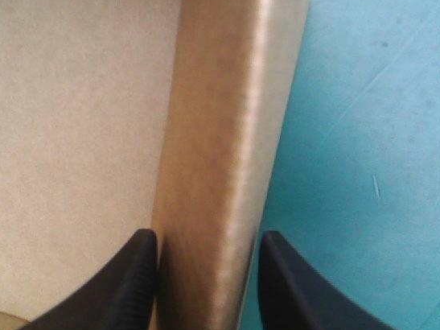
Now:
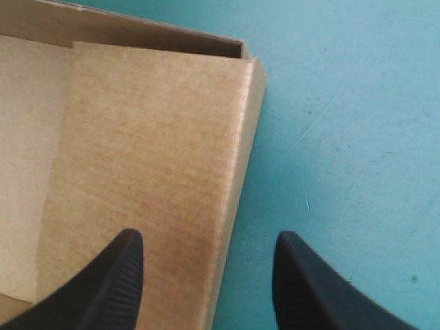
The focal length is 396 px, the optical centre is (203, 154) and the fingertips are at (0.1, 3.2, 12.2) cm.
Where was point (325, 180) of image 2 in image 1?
[407, 153]
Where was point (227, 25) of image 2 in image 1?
out of view
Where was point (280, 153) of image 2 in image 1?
[335, 111]
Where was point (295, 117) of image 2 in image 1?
[359, 52]
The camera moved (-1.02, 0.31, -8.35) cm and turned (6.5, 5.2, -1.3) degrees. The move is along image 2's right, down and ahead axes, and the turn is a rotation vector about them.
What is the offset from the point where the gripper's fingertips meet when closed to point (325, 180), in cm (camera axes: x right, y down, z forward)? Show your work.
Match in image 1: (407, 153)
Lens distortion: small
Corrected for the turn = (407, 153) rotated by (-6.5, -5.2, 1.3) degrees = (364, 201)
Disparity in x = 364 - 325 = 39 px
Pixels from centre = 364 - 203 = 161 px
Depth = (focal length · move right - pixels from centre · move ahead) / disparity = (396 · (-1.02) - 161 · (-8.35)) / 39 = (-403.92 - (-1344.35)) / 39 = 940.43 / 39 = 24.1 cm
Right of the camera = (x - centre x) · depth / focal length = (325 - 203) · 24.1 / 396 = 7.4 cm
Down from the camera = (y - centre y) · depth / focal length = (180 - 154) · 24.1 / 396 = 1.6 cm
Offset = (right, down, depth) - fingertips = (7.4, 1.6, 24.1) - (0.1, 3.2, 12.2) = (7.3, -1.6, 11.9) cm
Would the fingertips close on that exact spot? no
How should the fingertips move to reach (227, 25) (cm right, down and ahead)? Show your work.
Match in image 1: out of view, so can't triangulate
Depth by eye ≈ 25.4 cm
Right of the camera = (x - centre x) · depth / focal length = (227 - 203) · 25.4 / 396 = 1.5 cm
Down from the camera = (y - centre y) · depth / focal length = (25 - 154) · 25.4 / 396 = -8.3 cm
Offset = (right, down, depth) - fingertips = (1.5, -8.3, 25.4) - (0.1, 3.2, 12.2) = (1.4, -11.5, 13.2) cm
Would the fingertips close on that exact spot? no
